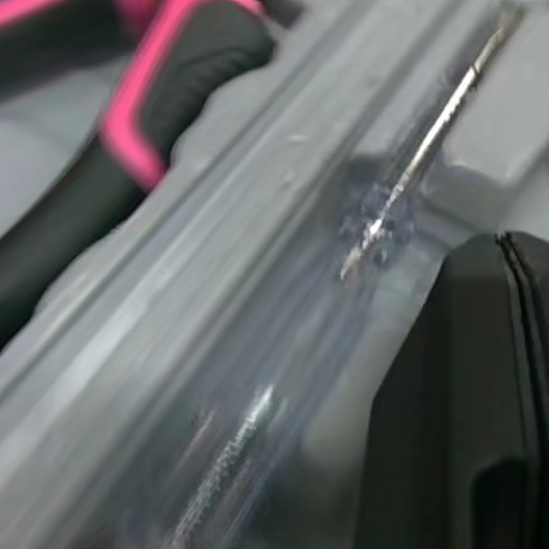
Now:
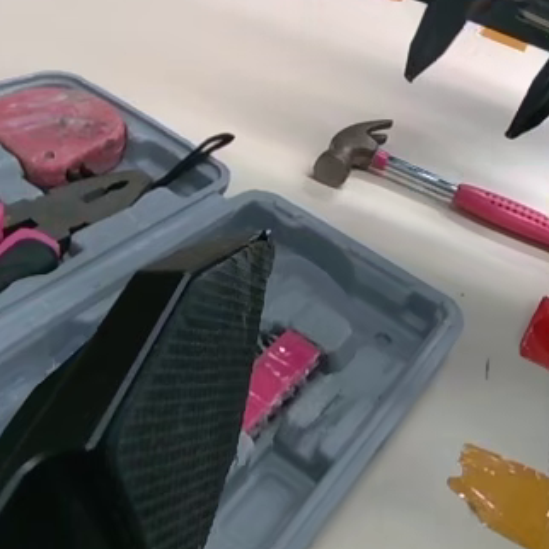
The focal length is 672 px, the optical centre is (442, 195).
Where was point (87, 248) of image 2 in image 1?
[314, 3]
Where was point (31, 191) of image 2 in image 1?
out of view
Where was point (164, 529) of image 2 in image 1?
on the gripper
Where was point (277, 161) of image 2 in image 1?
out of view
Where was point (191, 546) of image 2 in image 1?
on the gripper
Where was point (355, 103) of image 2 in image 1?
out of view
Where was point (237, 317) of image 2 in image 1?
on the gripper
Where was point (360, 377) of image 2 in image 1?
out of view
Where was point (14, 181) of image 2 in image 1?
out of view
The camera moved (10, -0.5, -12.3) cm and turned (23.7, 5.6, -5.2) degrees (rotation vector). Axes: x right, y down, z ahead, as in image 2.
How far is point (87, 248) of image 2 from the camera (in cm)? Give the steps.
Same point in image 1: (314, 3)
Lens distortion: small
Corrected for the turn = (314, 3) rotated by (-23.7, -5.6, 5.2) degrees = (254, 272)
Parallax in x = 254 − 87 = 167 px
Pixels from centre = 254 − 442 = -188 px
Depth = (focal length × move right − pixels from centre × move ahead) / parallax = (672 × 10 − (-188) × (-12.3)) / 167 = (6720 − 2312.4) / 167 = 4407.6 / 167 = 26.4 cm
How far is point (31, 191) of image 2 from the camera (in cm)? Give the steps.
Same point in image 1: out of view, so can't triangulate
Estimated depth ≈ 27.4 cm
